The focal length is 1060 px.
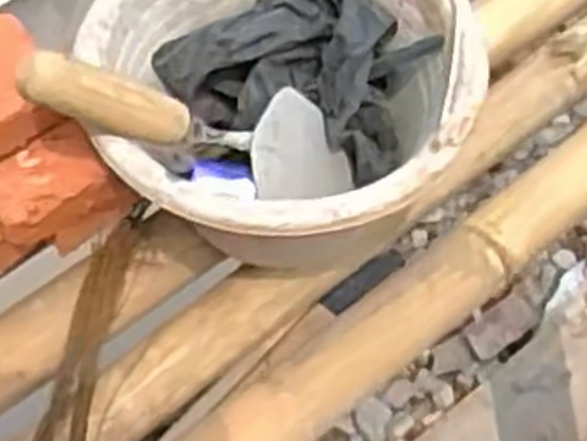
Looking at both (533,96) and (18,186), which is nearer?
(18,186)

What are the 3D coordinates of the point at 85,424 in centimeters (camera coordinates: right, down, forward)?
(-14.4, 14.0, 73.5)

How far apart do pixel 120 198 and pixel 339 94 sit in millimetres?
174

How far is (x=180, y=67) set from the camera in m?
0.744

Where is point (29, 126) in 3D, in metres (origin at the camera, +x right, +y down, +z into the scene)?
(-0.178, -0.063, 0.699)

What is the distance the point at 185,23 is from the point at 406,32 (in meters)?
0.161

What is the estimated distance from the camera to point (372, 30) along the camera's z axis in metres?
0.678

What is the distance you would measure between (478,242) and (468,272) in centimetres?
2.4

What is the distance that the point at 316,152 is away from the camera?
2.374ft

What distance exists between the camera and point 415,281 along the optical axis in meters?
0.798

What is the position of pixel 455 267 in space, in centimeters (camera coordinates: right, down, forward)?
(11.8, 3.3, 80.1)

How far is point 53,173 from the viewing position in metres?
0.707

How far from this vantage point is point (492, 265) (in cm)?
80.6

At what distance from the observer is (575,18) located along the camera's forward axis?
0.940m

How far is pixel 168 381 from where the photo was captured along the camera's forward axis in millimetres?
752

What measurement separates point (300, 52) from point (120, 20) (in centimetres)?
12.5

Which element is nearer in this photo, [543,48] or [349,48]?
[349,48]

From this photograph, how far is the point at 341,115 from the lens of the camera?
71.5 centimetres

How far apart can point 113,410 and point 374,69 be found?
0.297 metres

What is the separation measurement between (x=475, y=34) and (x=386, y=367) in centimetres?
25.5
